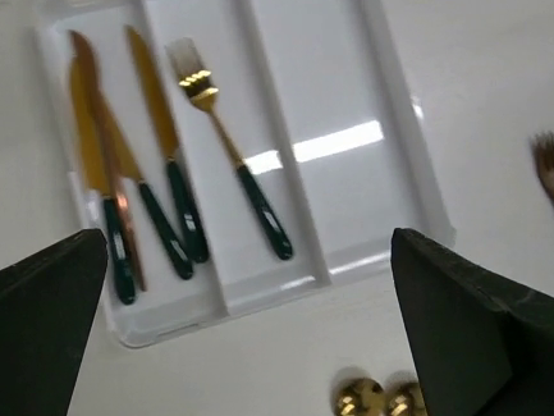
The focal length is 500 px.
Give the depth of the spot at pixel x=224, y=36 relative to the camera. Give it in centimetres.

40.7 centimetres

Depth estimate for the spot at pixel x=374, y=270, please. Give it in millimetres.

421 millimetres

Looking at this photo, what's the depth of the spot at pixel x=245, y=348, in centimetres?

40.4 centimetres

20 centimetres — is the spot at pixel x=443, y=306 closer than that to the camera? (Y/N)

Y

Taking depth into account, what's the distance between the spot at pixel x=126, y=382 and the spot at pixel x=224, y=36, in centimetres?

28.6 centimetres

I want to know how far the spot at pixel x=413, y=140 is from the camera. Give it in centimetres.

42.3 centimetres

